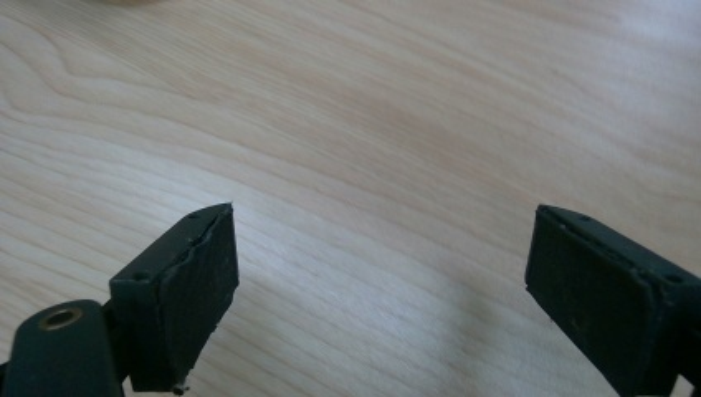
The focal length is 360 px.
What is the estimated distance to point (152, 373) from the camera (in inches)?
2.45

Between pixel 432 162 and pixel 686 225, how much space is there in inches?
3.79

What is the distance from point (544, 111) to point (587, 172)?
0.032m

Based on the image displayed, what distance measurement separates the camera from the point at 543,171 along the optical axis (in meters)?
0.141

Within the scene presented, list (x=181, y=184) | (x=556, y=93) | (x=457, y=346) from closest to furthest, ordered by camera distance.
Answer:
(x=457, y=346)
(x=181, y=184)
(x=556, y=93)

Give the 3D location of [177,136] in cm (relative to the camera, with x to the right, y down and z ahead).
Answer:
(-6.8, -2.4, 14.1)

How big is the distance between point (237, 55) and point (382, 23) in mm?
73

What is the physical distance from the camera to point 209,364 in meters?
0.104

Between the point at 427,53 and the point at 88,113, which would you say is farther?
the point at 427,53

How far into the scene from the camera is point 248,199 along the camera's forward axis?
129mm

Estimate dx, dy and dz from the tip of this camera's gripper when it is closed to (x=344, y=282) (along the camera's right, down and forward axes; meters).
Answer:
(-0.010, 0.021, 0.004)

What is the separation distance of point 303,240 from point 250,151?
0.043 metres

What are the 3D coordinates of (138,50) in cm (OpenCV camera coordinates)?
(-9.6, -6.7, 16.2)

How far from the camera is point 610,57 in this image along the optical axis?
17.5 cm

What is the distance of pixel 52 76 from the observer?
153mm

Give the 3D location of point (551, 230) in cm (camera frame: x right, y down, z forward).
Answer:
(4.7, 0.8, 8.4)

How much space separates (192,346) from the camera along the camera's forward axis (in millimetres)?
70

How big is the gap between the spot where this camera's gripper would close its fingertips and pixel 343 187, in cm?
2.6

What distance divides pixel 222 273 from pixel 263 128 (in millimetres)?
76

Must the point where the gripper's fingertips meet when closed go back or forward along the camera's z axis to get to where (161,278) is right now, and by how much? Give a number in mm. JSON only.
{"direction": "back", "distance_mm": 52}

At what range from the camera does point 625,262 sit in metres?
0.065

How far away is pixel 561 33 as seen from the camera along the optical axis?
181mm

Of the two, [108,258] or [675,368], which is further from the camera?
[108,258]

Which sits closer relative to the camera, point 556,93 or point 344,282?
point 344,282

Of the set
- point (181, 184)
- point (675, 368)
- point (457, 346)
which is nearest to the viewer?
point (675, 368)

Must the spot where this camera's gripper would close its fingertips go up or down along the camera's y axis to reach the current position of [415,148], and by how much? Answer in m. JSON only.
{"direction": "up", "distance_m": 0.026}
